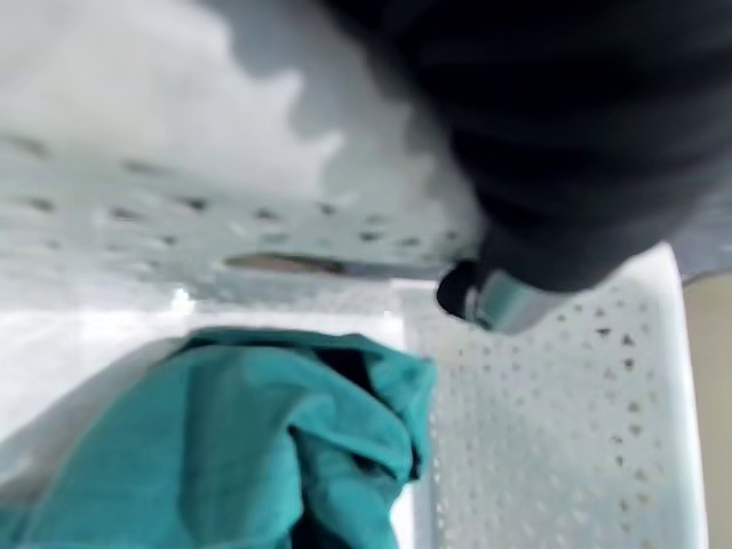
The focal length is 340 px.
Operator: I'd like the distance from the camera to the spot at 156,33. Give it in cm. Round it.
Robot: 4
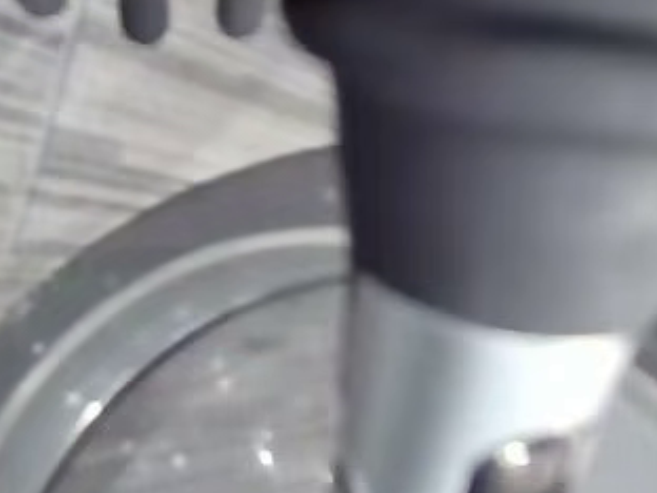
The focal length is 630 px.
Operator: I'd like the distance from the camera to the spot at 354,409. Give it in cm. Round it.
Robot: 7
